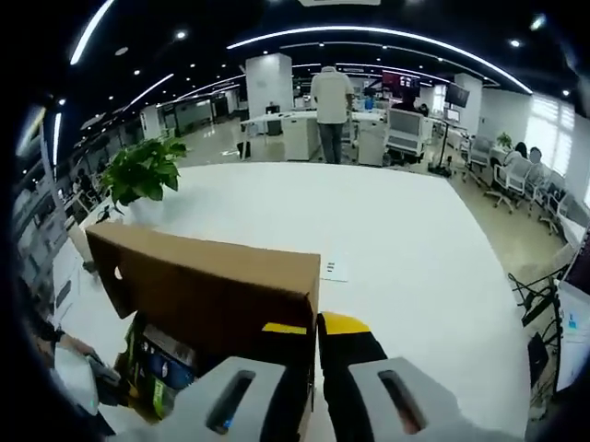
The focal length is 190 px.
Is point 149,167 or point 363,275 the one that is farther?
point 149,167

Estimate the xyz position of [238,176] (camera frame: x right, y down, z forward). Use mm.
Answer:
(-323, -217, 817)

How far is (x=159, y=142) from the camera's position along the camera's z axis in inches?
17.95

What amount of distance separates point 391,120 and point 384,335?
93.86 inches

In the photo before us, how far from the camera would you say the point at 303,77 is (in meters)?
4.83

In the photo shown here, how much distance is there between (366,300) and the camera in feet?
1.08

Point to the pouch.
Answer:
[157,368]

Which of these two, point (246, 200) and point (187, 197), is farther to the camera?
point (187, 197)

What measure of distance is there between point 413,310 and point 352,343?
0.30 meters

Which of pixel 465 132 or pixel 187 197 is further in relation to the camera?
pixel 465 132

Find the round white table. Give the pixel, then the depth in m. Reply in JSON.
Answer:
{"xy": [387, 239], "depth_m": 0.455}

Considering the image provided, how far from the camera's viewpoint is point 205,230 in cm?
51.2

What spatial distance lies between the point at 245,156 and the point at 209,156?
117.5cm

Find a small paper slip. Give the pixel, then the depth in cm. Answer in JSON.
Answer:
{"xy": [335, 267], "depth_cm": 39.6}

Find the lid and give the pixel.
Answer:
(213, 285)

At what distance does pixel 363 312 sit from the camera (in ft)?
1.02

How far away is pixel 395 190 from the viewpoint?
661mm

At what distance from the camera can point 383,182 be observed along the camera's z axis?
0.70 m

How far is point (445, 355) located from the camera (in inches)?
8.34

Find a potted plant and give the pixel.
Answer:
(138, 170)

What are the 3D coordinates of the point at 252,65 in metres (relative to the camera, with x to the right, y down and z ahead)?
(-1.599, -4.393, 3.849)

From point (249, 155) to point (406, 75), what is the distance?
10.332ft
